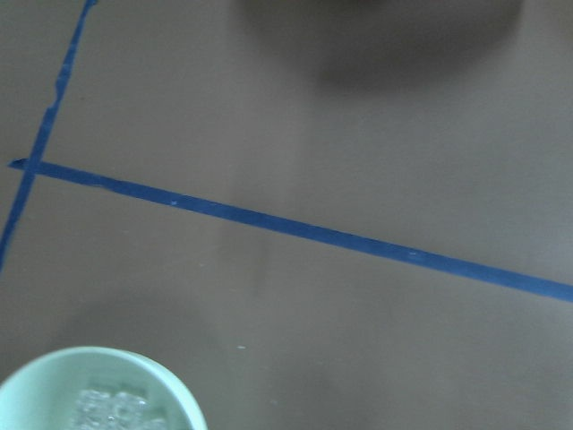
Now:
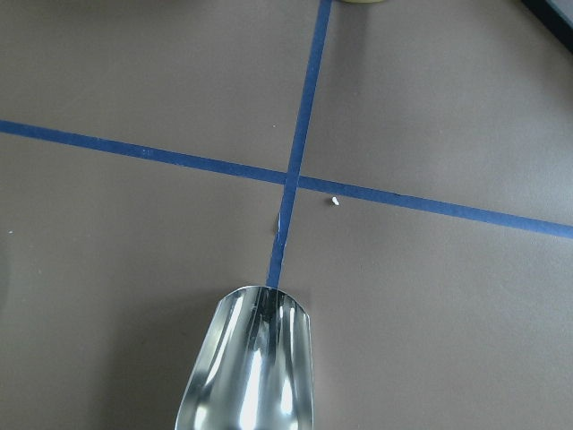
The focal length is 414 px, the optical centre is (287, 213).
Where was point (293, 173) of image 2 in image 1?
out of view
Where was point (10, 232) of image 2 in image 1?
[246, 349]
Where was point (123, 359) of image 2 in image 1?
out of view
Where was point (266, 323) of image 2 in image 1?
out of view
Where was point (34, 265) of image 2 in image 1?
[274, 395]
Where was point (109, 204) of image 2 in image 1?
[371, 322]
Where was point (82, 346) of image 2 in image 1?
out of view
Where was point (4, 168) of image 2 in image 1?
[241, 268]
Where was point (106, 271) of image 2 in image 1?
[366, 412]
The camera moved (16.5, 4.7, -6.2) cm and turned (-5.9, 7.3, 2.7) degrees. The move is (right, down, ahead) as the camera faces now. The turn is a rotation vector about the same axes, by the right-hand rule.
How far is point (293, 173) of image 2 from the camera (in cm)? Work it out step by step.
Same point in image 1: out of view, so can't triangulate
Depth ≈ 34.0 cm
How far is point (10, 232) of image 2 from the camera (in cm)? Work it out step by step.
Same point in image 1: (246, 349)
Lens distortion: small
Corrected for the turn = (246, 349) rotated by (5.9, -7.3, -2.7) degrees = (199, 308)
Disparity in x = 199 - 10 = 189 px
Pixels from centre = 199 - 287 = -88 px
Depth = (focal length * move right - pixels from centre * move ahead) / disparity = (414 * 16.5 - (-88) * (-6.2)) / 189 = (6831 - 545.6) / 189 = 6285.4 / 189 = 33.3 cm
